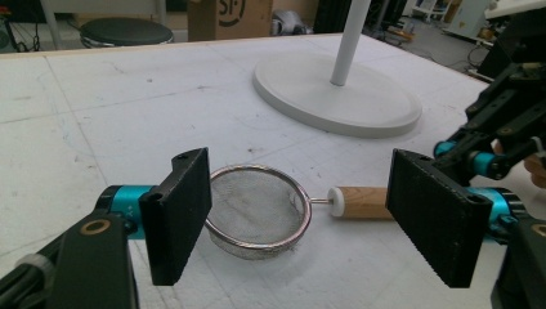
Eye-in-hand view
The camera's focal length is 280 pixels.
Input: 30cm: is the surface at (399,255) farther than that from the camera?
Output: no
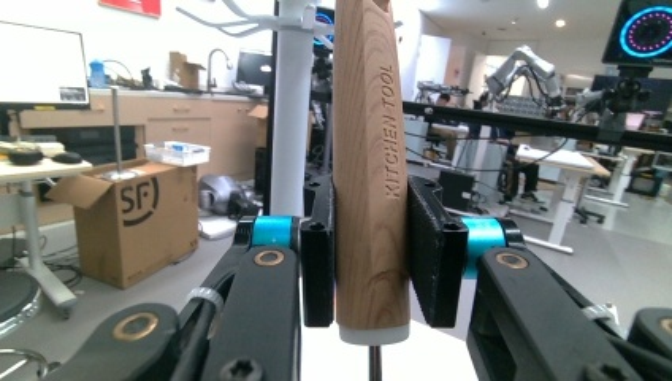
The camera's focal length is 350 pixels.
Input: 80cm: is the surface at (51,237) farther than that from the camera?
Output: yes
